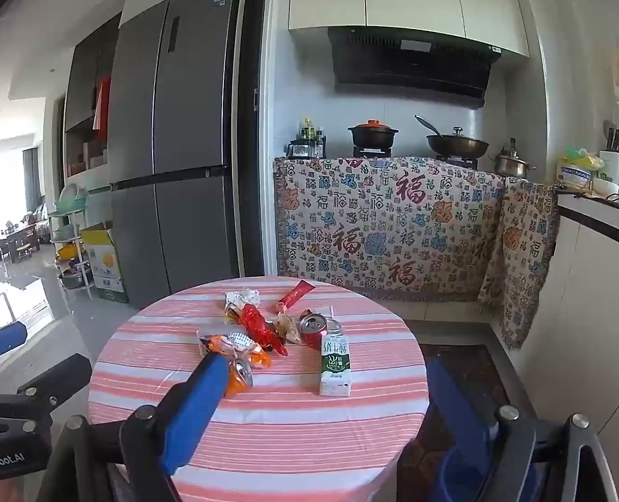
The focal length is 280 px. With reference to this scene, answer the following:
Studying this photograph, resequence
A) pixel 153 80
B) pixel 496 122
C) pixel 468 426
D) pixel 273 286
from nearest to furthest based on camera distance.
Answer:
pixel 468 426, pixel 273 286, pixel 153 80, pixel 496 122

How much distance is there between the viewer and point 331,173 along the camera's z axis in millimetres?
1053

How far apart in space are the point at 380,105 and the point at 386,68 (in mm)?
243

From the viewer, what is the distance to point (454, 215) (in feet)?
3.313

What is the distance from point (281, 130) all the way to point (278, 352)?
3.154 feet

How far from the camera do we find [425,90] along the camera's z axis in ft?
4.384

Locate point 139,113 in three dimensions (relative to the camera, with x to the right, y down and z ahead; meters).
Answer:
(-0.833, -0.682, 1.056)

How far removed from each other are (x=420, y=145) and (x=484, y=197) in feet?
2.102

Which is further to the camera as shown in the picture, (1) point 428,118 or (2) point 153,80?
(1) point 428,118

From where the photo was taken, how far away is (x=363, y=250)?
1.133m

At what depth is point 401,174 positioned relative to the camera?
100.3 centimetres

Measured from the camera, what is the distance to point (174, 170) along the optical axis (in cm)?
111.4

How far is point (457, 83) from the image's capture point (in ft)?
3.917

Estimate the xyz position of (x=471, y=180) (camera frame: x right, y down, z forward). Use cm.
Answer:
(63.1, -29.0, 94.9)

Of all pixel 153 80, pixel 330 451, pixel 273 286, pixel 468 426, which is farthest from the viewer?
pixel 153 80

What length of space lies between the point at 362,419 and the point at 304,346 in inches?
7.73

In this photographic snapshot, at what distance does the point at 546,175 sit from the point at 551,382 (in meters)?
0.898

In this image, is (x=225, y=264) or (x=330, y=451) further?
(x=225, y=264)

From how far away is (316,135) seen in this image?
4.641ft

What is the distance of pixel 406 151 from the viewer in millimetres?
1483

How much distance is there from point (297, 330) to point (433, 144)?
1.138 meters

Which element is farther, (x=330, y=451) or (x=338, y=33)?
(x=338, y=33)

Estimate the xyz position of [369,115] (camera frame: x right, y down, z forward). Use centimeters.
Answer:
(33.2, -79.1, 145.6)
